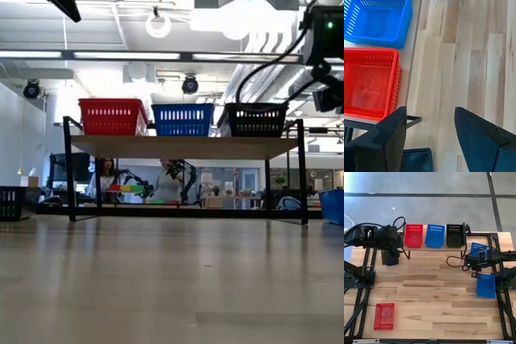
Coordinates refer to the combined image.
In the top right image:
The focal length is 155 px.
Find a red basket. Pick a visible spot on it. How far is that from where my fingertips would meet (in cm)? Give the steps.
Where the fingertips would meet: at (433, 114), depth ≈ 11.0 cm
Red basket: at (354, 83), depth ≈ 31.9 cm
Ahead = object depth - fingertip depth = 31.9 - 11.0 = 20.9 cm
Right of the fingertips ≈ -14.6 cm
Down from the fingertips ≈ -2.7 cm
Straight-line distance = √(ahead² + right² + down²) = √(20.9² + (-14.6)² + (-2.7)²) = 25.6 cm
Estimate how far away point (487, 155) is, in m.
0.067
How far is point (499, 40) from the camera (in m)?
0.420
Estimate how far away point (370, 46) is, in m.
0.334
